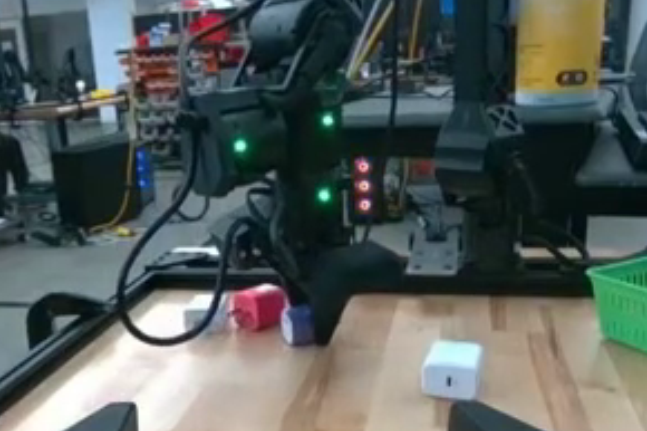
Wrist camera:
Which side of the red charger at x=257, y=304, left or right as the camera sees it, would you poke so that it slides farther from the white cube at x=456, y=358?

right

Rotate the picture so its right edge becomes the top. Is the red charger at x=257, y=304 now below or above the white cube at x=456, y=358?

below

